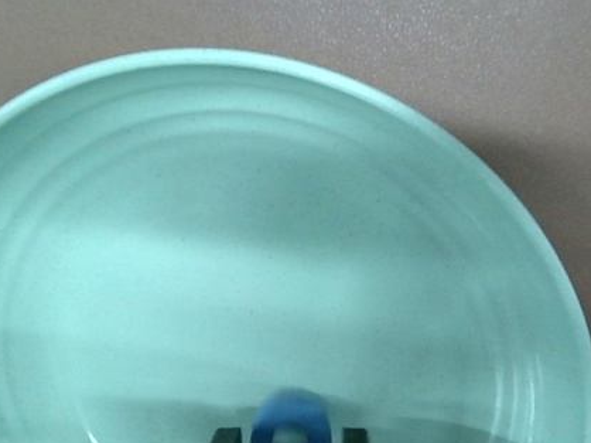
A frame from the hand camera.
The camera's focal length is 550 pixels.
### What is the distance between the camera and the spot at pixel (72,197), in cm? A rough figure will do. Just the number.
15

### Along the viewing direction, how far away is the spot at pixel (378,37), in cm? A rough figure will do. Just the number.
14

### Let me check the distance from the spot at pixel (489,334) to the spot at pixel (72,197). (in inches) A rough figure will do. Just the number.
5

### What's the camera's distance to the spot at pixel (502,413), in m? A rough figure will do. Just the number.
0.14

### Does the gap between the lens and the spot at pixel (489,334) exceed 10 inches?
Nope.

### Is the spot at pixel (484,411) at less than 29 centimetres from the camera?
Yep.

